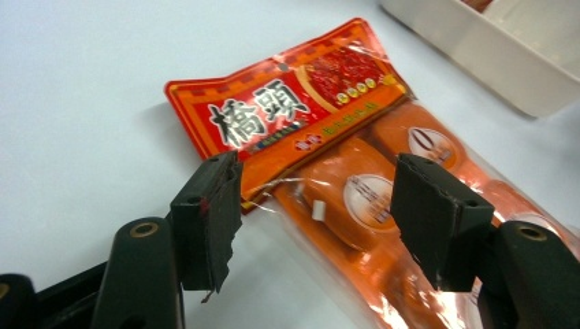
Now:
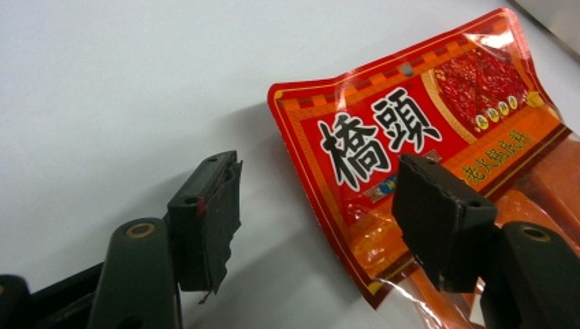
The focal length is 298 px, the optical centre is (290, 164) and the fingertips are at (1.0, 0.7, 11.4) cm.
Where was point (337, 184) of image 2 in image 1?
[223, 144]
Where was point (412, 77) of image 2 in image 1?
[287, 71]
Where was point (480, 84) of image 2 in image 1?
[343, 72]
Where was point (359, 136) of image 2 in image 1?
[242, 113]
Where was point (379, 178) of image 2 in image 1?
[257, 139]
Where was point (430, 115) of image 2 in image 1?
[300, 96]
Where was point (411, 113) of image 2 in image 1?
[284, 95]
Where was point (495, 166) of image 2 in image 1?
[347, 125]
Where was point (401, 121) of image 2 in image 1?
[276, 101]
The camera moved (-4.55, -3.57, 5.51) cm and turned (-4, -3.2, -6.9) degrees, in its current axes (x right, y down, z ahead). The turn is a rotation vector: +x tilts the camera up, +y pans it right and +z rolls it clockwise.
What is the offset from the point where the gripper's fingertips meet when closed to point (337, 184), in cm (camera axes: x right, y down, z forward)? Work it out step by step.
Match in image 1: (223, 144)
Lens distortion: small
With the camera's turn undone = (223, 144) rotated by (4, 3.2, 6.9) degrees = (244, 116)
Parallax in x = 244 - 337 = -93 px
Pixels from centre = 244 - 290 = -46 px
Depth = (focal length * move right - pixels from centre * move ahead) / parallax = (298 * (-4.55) - (-46) * 5.51) / (-93) = (-1355.9 - (-253.46)) / (-93) = -1102.44 / (-93) = 11.9 cm
Right of the camera = (x - centre x) * depth / focal length = (337 - 290) * 11.9 / 298 = 1.9 cm
Down from the camera = (y - centre y) * depth / focal length = (184 - 164) * 11.9 / 298 = 0.8 cm
From the fingertips = (right, down, depth) - fingertips = (1.9, 0.8, 11.9) - (1.0, 0.7, 11.4) = (0.9, 0.1, 0.5) cm
If I closed now, would that point be between the fingertips? maybe
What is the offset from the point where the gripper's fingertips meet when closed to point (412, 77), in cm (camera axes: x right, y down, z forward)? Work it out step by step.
Match in image 1: (287, 71)
Lens distortion: small
With the camera's turn undone = (287, 71) rotated by (4, 3.2, 6.9) degrees = (317, 49)
Parallax in x = 317 - 412 = -95 px
Pixels from centre = 317 - 290 = 27 px
Depth = (focal length * move right - pixels from centre * move ahead) / parallax = (298 * (-4.55) - 27 * 5.51) / (-95) = (-1355.9 - 148.77) / (-95) = -1504.67 / (-95) = 15.8 cm
Right of the camera = (x - centre x) * depth / focal length = (412 - 290) * 15.8 / 298 = 6.5 cm
Down from the camera = (y - centre y) * depth / focal length = (77 - 164) * 15.8 / 298 = -4.6 cm
From the fingertips = (right, down, depth) - fingertips = (6.5, -4.6, 15.8) - (1.0, 0.7, 11.4) = (5.5, -5.3, 4.4) cm
If I closed now, would that point be between the fingertips? no
